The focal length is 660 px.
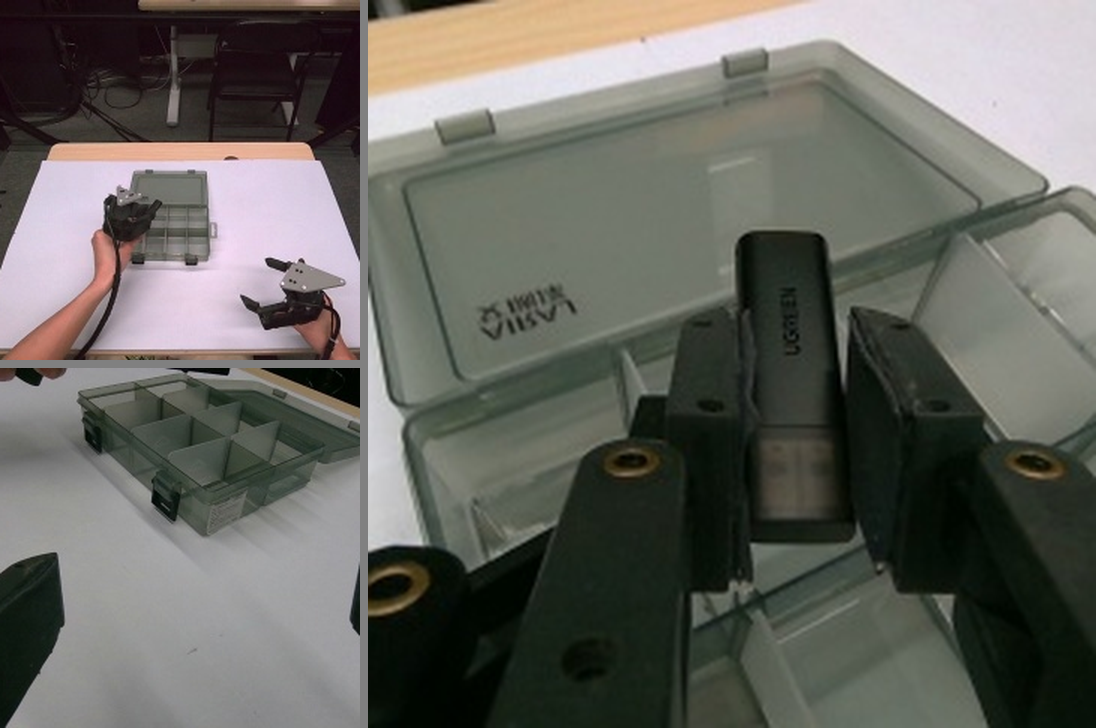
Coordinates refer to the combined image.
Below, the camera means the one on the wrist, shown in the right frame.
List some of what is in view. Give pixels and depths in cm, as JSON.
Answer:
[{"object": "translucent cap", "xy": [800, 480], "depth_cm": 9.0}]

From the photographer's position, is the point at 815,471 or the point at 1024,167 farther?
the point at 1024,167

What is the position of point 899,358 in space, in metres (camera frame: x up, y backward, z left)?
(0.001, -0.089, -0.023)

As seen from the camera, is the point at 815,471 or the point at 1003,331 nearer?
the point at 815,471

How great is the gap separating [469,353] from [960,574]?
149 millimetres

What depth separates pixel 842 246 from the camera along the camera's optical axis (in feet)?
0.728

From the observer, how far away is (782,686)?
0.117m

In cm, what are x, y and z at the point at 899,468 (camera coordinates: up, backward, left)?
(-1.2, -7.8, -2.0)

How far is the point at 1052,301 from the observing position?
0.692 feet

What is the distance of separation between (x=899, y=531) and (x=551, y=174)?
19.8cm

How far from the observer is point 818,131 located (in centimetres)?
25.7

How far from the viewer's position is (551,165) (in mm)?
239

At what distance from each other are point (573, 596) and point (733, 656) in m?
0.106

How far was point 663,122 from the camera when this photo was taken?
256 mm

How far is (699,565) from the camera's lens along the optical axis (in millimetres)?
83

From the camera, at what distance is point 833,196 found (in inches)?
9.34

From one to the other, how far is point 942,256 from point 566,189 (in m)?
0.131

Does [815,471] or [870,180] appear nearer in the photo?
[815,471]
